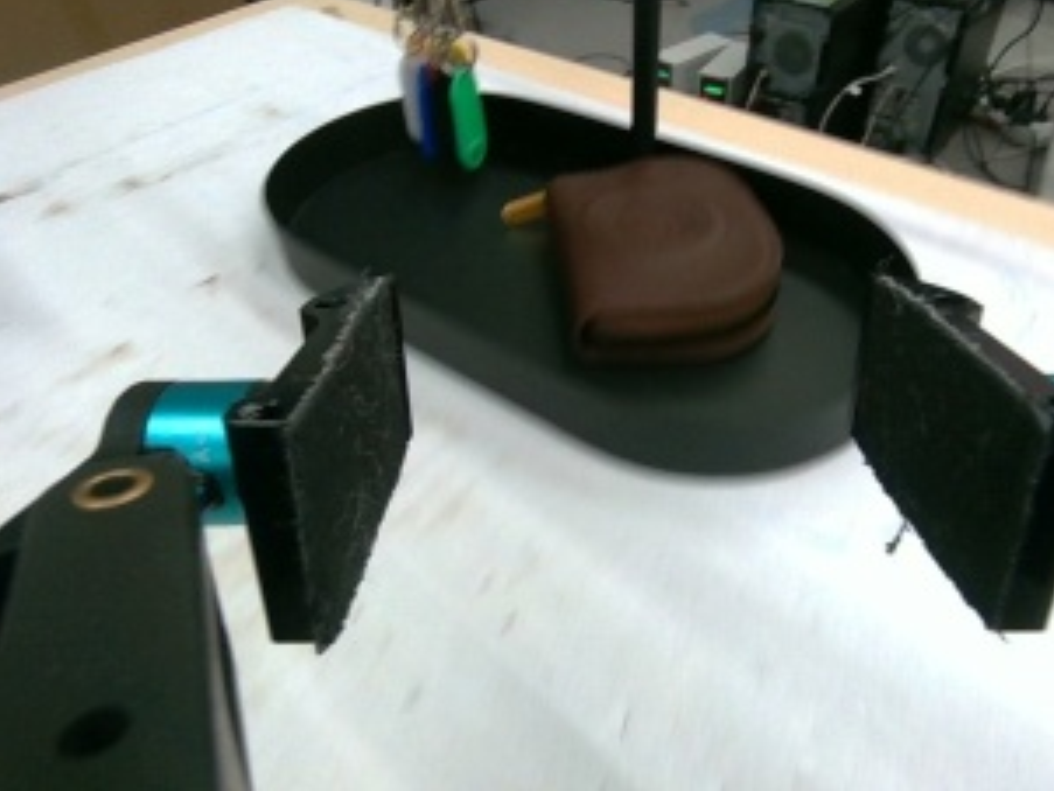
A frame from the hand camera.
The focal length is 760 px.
(1) Would you say the brown pouch is wider than 0.05 m? Answer yes or no.
Solution: Yes.
(2) Give me the depth of the brown pouch. (Unit: metres) Reply in plain English.
Solution: 0.300 m.
